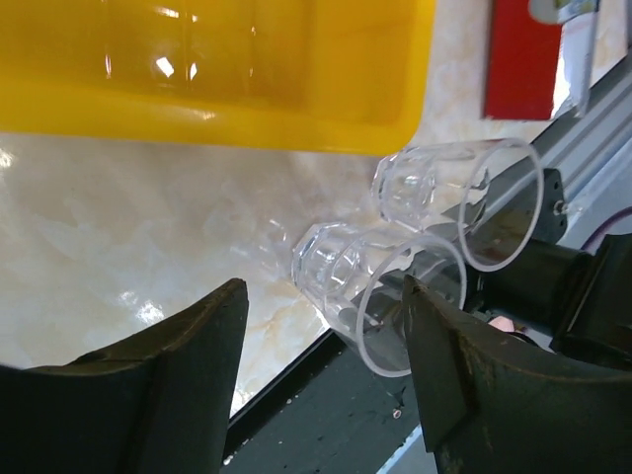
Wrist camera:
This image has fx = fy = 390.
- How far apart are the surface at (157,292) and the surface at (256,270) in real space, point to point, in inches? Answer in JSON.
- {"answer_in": 1.9}
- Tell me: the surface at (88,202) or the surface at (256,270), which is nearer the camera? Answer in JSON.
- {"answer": "surface at (88,202)"}
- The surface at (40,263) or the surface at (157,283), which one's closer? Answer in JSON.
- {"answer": "surface at (40,263)"}
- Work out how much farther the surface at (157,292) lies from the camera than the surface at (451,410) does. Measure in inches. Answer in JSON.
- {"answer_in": 3.3}
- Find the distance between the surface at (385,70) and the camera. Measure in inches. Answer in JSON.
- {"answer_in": 5.9}
